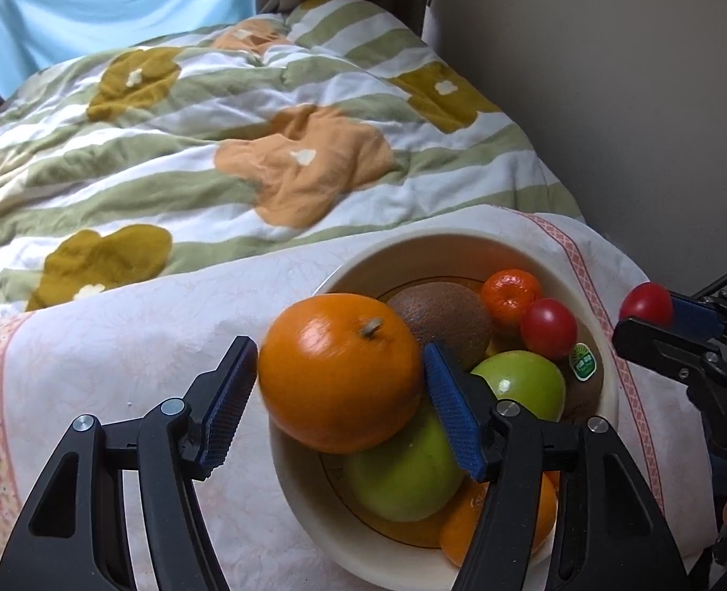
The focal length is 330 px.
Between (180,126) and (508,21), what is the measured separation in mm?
874

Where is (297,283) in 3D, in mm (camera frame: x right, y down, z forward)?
(-40, -7, 196)

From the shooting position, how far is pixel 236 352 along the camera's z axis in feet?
0.321

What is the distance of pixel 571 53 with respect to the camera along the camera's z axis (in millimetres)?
495

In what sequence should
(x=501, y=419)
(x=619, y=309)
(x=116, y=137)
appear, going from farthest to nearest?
(x=116, y=137), (x=619, y=309), (x=501, y=419)

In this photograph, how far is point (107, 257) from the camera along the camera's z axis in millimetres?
349

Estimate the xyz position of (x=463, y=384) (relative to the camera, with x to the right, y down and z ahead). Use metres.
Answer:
(0.029, 0.026, 0.090)

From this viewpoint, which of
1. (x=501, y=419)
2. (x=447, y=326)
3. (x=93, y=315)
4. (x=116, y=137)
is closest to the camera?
(x=501, y=419)

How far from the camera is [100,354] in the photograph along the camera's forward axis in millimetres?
149

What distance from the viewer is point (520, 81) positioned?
68.2 cm

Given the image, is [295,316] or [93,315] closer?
[295,316]

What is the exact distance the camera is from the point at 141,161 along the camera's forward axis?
422mm

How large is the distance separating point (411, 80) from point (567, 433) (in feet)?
2.464

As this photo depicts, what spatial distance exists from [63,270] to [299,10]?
2.962ft

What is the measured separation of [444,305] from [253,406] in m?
0.108

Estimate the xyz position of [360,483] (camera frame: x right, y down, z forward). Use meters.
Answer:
(0.000, 0.075, 0.116)

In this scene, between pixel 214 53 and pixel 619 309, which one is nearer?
pixel 619 309

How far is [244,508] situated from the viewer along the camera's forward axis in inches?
5.24

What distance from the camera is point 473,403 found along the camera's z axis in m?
0.082

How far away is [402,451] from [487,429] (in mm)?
46

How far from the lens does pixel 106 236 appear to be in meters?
0.359

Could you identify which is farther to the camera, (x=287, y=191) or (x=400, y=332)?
(x=287, y=191)

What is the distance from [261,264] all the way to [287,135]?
1.260ft
